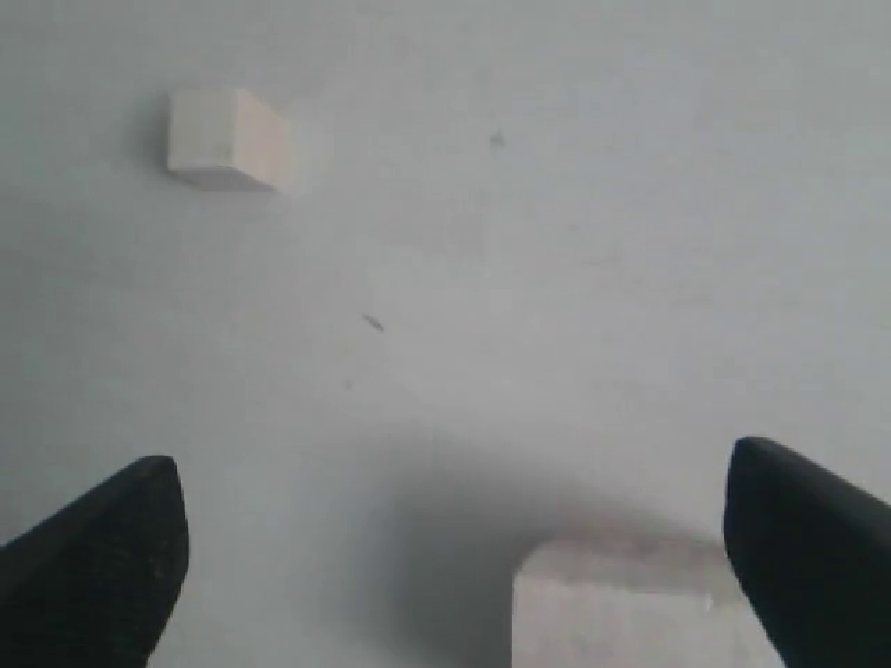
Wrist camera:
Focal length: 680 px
> Is the smallest cube's width bigger than 3 inches?
[A] Yes [B] No
[B]
